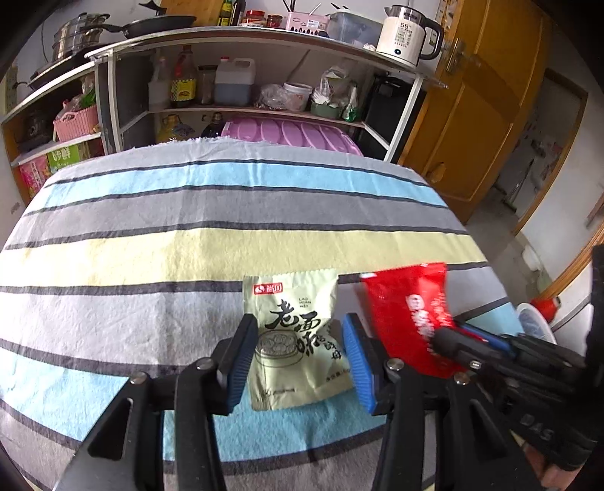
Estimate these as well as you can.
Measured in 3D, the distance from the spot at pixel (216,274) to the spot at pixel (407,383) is 5 in.
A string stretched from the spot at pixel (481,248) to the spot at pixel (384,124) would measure 43 in.
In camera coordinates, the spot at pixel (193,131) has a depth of 35 in.
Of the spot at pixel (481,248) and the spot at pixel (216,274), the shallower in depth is the spot at pixel (216,274).
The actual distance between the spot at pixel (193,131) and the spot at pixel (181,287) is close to 41 in.
